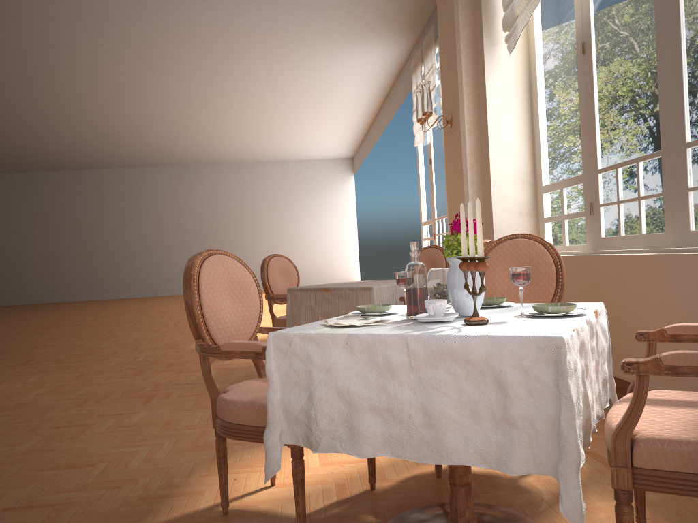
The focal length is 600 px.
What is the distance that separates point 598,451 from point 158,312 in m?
10.4

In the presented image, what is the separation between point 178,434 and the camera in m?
3.14

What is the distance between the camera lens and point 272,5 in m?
7.38

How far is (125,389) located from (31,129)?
10.7 meters

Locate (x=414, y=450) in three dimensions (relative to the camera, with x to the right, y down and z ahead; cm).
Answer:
(16, 44, 145)

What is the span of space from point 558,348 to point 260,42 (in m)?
8.27

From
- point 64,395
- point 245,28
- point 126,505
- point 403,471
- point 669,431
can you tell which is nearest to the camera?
point 669,431

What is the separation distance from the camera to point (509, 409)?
4.36 feet

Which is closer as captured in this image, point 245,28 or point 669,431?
point 669,431

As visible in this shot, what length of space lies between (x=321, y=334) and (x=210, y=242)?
58.2ft

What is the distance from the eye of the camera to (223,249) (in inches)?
741

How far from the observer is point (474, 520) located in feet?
5.86

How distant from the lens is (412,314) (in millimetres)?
1739

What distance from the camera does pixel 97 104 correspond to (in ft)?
37.2

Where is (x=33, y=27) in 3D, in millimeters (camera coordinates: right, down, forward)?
(-3985, -3052, 7640)

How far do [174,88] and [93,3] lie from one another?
139 inches

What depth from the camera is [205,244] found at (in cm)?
1876

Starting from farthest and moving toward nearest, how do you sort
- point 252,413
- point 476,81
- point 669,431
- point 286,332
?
point 476,81, point 252,413, point 286,332, point 669,431

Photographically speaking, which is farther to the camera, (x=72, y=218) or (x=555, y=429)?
(x=72, y=218)

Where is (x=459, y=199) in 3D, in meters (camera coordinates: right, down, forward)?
(0.90, -0.56, 4.94)

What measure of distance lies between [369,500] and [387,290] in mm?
1866

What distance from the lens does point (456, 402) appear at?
4.56ft

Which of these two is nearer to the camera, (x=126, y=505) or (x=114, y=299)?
(x=126, y=505)
